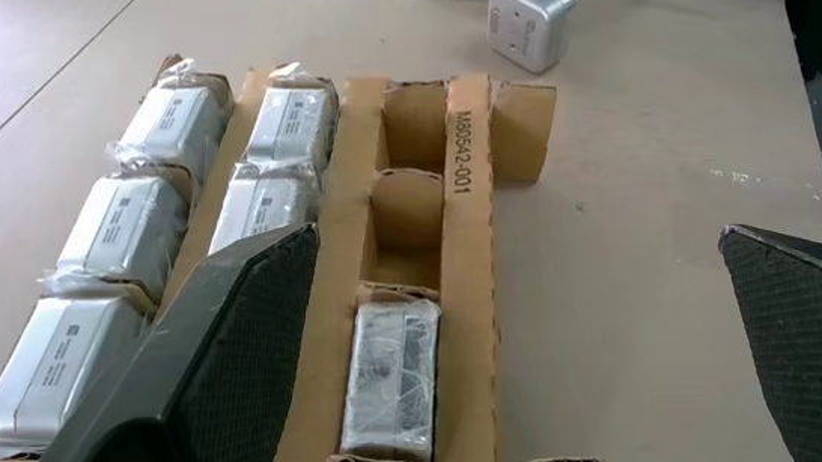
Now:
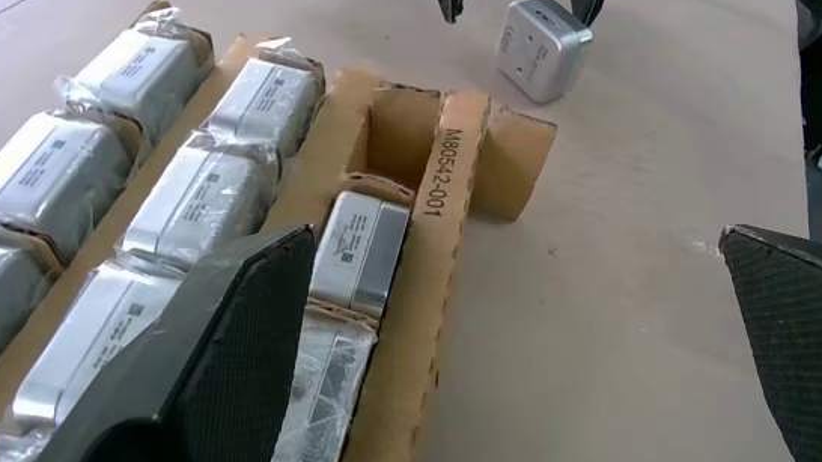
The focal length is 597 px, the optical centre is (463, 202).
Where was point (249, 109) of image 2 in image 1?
[279, 134]
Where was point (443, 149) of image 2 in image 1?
[457, 132]
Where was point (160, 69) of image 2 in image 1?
[191, 117]
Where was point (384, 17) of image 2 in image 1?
[375, 23]
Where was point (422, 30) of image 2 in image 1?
[413, 28]
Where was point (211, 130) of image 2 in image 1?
[251, 160]
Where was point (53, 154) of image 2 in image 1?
[123, 211]
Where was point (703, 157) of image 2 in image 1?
[702, 88]
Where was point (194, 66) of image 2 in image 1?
[218, 108]
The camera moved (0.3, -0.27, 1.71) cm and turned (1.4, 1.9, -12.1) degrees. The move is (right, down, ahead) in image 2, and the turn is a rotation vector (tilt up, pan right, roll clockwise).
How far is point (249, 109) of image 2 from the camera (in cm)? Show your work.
Match in image 1: (279, 134)
Lens distortion: small
With the camera's turn undone = (279, 134) rotated by (-1.4, -1.9, 12.1) degrees = (275, 109)
Parallax in x = 275 - 249 = 26 px
Pixels from centre = 275 - 463 = -188 px
Depth = (focal length * move right - pixels from centre * move ahead) / parallax = (597 * 0.3 - (-188) * 1.71) / 26 = (179.1 - (-321.48)) / 26 = 500.58 / 26 = 19.3 cm
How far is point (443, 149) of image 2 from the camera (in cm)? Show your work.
Match in image 1: (457, 132)
Lens distortion: small
With the camera's turn undone = (457, 132) rotated by (-1.4, -1.9, 12.1) degrees = (451, 145)
Parallax in x = 451 - 443 = 8 px, too small to triangulate
Depth ≈ 20.1 cm
